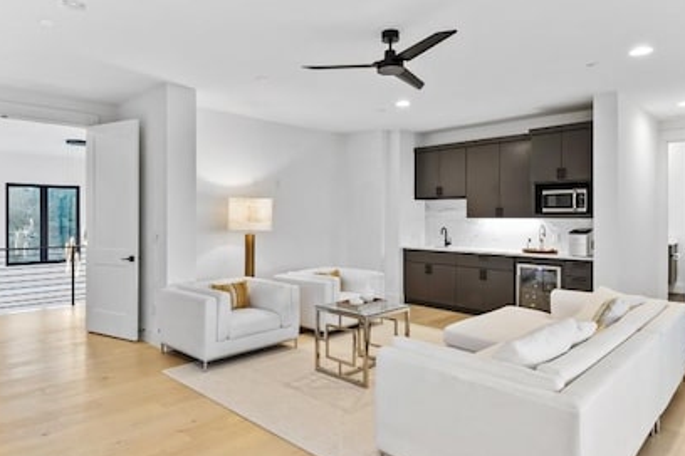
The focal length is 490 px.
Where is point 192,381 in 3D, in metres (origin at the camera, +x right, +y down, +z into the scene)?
(-1.20, 1.22, 3.89)

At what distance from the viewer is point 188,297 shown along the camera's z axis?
4244 millimetres

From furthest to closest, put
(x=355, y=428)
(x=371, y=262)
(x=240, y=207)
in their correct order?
(x=371, y=262), (x=240, y=207), (x=355, y=428)

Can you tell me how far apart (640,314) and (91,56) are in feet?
14.5

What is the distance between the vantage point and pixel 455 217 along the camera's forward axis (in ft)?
24.2

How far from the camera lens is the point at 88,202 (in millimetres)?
5412

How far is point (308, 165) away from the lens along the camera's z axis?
23.1 feet

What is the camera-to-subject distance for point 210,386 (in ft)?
12.4

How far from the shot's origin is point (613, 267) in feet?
16.9

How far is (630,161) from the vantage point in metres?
5.20

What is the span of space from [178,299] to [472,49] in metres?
3.23

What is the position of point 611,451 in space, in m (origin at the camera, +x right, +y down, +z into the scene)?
(1.15, 0.96, 2.14)

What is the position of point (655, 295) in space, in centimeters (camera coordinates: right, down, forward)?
(358, 77, 569)

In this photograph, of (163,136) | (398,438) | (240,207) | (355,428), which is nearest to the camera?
(398,438)

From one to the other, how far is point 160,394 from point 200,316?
2.35 feet

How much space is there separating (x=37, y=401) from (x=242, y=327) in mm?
1610

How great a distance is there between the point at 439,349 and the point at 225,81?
10.9 ft

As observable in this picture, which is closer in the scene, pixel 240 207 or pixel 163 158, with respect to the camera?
pixel 163 158

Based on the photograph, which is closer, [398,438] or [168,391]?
[398,438]

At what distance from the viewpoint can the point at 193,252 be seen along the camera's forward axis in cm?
502

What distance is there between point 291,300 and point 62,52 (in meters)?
2.88

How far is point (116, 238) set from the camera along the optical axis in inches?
204

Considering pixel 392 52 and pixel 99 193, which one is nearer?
pixel 392 52
